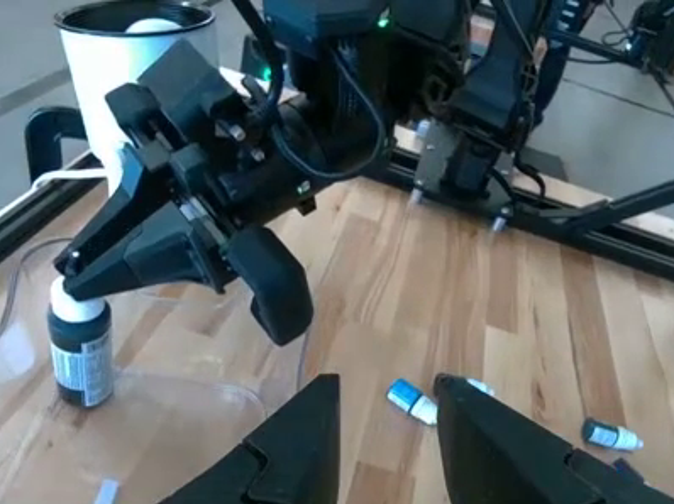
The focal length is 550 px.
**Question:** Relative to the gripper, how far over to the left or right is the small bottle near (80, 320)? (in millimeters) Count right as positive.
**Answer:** -164

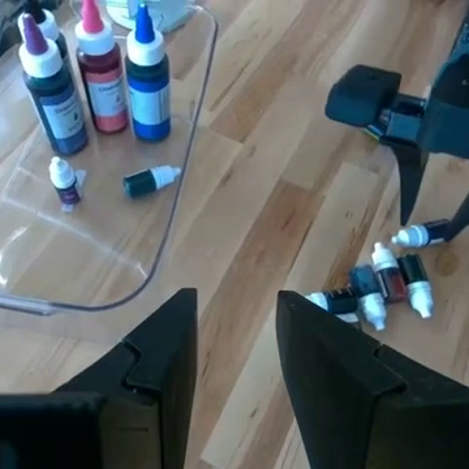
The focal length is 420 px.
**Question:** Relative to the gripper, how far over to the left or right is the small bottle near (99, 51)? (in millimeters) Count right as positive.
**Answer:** -92

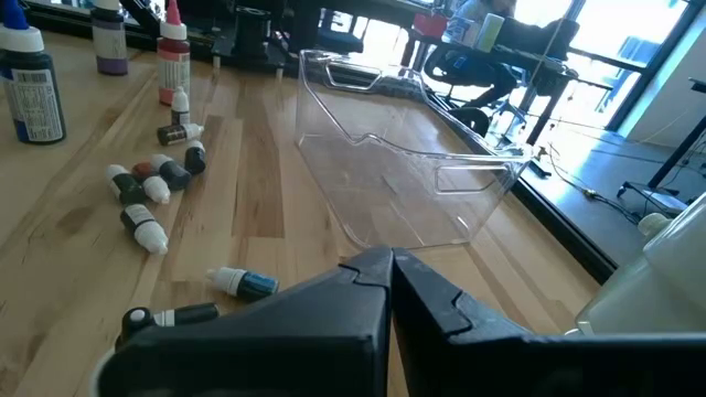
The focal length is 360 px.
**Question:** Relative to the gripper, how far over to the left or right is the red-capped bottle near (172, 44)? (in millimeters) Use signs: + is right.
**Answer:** -231

